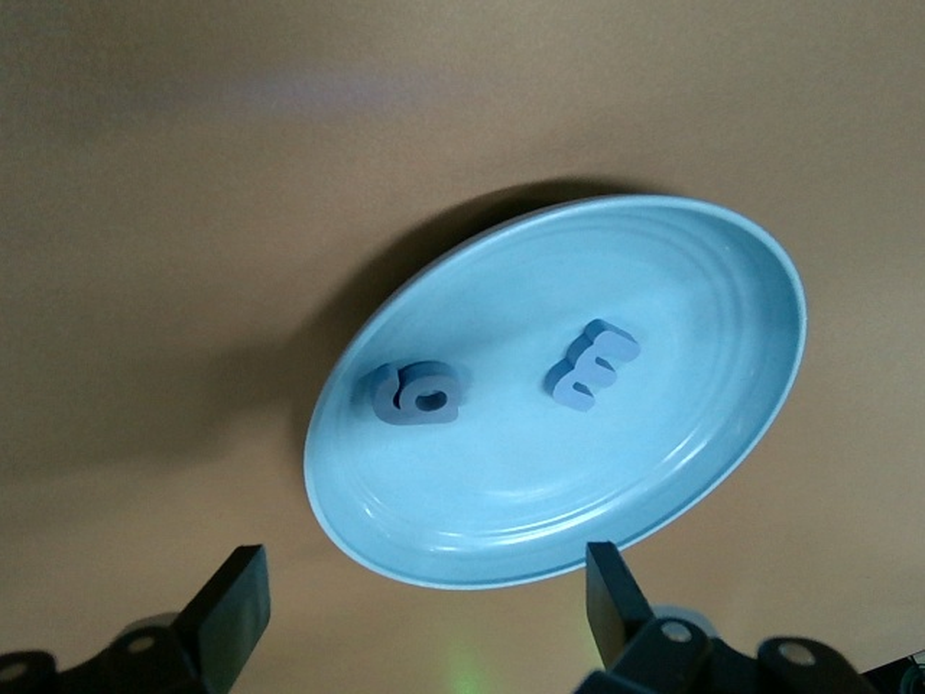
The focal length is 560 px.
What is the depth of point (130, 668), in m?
0.10
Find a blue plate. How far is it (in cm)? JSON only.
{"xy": [651, 479], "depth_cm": 26.5}
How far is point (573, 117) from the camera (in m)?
0.16
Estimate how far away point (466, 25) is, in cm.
14.1
